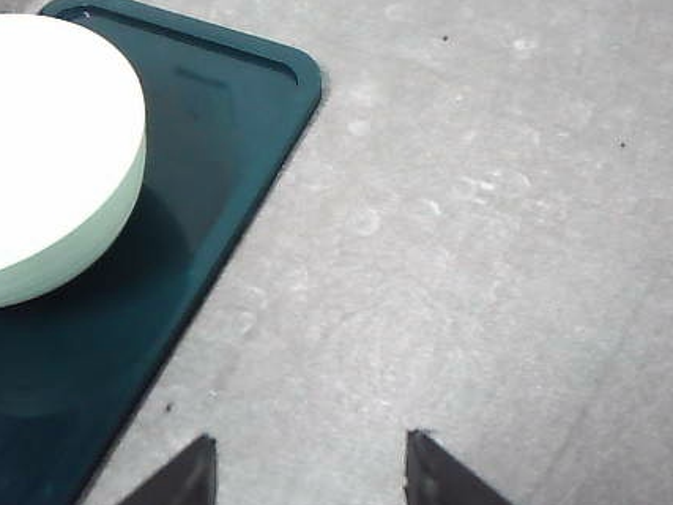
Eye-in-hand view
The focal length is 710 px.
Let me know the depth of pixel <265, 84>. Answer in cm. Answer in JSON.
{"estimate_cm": 36.0}
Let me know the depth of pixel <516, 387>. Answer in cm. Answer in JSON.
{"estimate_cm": 27.7}
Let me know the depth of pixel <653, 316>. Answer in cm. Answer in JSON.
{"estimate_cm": 29.4}
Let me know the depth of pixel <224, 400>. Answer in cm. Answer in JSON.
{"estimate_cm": 27.2}
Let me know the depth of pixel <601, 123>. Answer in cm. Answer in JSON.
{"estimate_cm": 35.2}
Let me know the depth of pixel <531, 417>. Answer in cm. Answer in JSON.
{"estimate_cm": 27.0}
